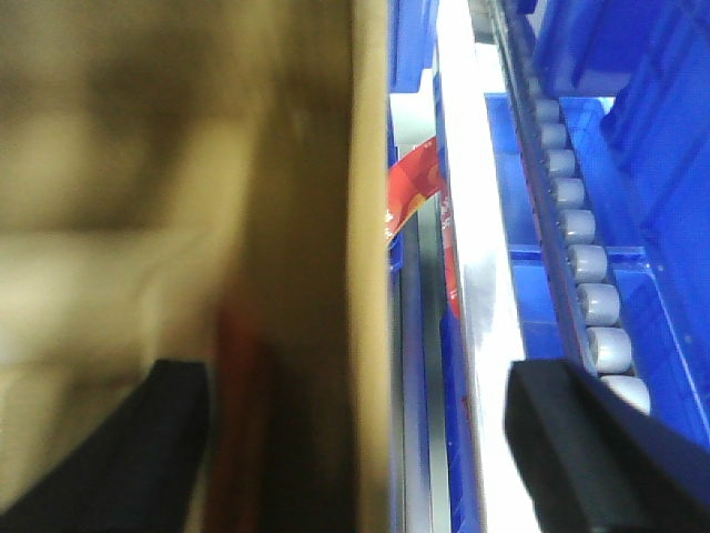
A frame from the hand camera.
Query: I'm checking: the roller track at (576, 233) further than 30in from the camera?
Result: no
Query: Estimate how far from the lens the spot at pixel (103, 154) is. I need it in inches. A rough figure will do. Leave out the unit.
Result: 12
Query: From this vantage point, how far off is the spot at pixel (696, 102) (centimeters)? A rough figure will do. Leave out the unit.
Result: 37
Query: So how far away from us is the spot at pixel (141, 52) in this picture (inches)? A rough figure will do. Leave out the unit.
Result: 12
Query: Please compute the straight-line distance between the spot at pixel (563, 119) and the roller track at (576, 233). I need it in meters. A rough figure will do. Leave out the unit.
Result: 0.14
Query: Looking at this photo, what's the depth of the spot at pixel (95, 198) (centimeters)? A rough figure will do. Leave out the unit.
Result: 28
